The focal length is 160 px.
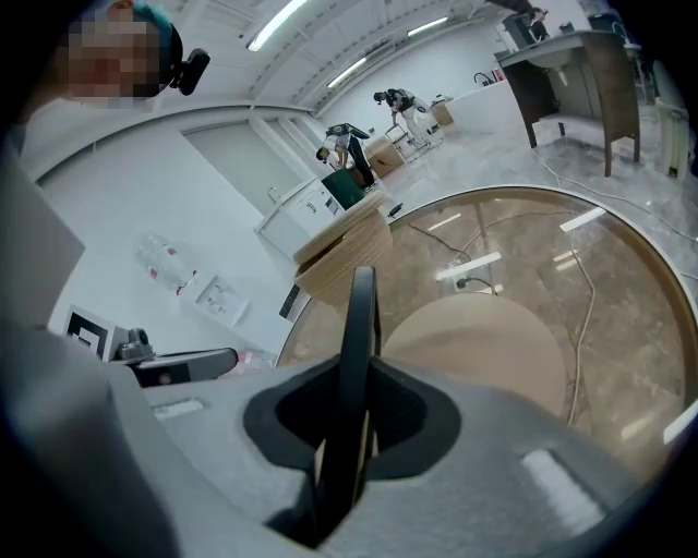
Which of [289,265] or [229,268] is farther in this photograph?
[289,265]

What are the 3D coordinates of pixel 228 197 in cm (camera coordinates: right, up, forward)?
(-133.5, 83.0, 145.1)

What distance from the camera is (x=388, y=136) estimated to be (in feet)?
9.87

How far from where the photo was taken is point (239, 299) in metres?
1.06

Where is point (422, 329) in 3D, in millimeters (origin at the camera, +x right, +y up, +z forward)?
(196, -153, 423)

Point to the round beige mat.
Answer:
[480,350]

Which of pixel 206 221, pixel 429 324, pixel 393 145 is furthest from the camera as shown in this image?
pixel 393 145

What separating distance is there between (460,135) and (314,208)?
2835 millimetres

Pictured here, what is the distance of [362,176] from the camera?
112.50 inches

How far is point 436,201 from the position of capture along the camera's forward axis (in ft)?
1.05

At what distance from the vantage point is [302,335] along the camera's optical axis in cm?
37.5

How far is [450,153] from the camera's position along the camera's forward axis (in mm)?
1723

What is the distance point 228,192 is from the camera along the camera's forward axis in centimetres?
146.4

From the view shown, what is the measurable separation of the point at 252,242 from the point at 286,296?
26.75 inches

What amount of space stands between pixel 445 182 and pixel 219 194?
2274 millimetres

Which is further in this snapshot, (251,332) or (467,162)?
(467,162)

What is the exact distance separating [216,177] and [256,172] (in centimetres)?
74.1

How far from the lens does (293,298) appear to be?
176.7 centimetres
